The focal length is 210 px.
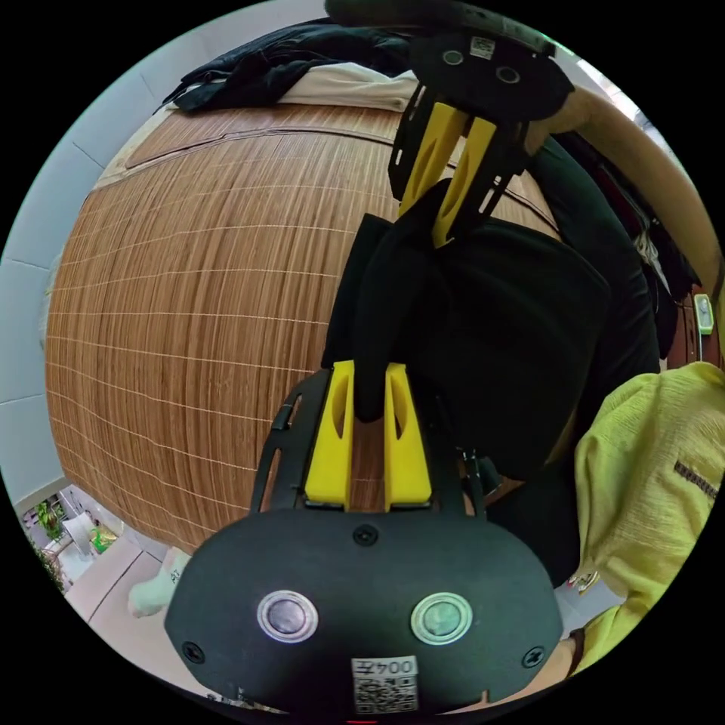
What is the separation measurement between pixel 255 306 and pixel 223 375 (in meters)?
0.090

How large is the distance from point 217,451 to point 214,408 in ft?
0.194

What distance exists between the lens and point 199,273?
0.209 m

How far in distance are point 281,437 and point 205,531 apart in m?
0.357

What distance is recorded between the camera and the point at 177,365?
0.212 meters

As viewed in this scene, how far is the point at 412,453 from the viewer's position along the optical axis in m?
0.074

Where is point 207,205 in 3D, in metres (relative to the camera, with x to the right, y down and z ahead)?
(-0.231, -0.237, 0.200)

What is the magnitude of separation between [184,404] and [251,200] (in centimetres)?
28.7

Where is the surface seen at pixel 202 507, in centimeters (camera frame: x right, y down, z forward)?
(-24.7, 20.7, 22.2)

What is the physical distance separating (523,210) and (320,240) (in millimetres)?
383

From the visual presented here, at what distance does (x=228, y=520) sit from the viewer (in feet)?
0.748

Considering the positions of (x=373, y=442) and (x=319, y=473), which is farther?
(x=373, y=442)

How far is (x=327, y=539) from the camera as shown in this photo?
0.044 m

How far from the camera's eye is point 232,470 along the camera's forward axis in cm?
22.9

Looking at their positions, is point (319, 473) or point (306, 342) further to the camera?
point (306, 342)

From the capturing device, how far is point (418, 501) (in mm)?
61

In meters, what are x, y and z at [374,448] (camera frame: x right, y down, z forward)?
(0.010, 0.097, 0.252)

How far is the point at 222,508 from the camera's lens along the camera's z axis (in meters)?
0.227

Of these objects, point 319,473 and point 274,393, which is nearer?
point 319,473

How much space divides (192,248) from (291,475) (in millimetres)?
323

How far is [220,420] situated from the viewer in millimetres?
224
